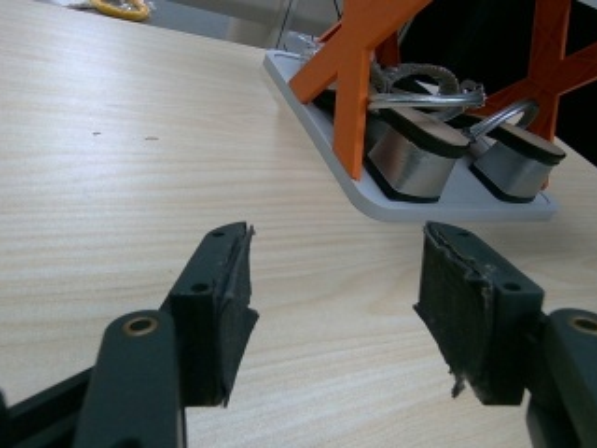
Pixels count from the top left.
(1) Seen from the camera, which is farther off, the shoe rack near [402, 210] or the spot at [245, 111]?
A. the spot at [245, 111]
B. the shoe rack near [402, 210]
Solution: A.
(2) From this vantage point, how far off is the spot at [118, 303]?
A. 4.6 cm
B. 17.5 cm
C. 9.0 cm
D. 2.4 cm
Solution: B.
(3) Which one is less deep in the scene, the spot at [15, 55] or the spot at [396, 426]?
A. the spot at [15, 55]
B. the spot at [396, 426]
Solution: B.
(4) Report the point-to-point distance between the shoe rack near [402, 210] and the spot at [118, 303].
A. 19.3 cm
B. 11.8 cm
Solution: A.
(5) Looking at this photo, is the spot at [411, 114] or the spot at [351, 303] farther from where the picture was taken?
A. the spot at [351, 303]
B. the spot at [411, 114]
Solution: B.
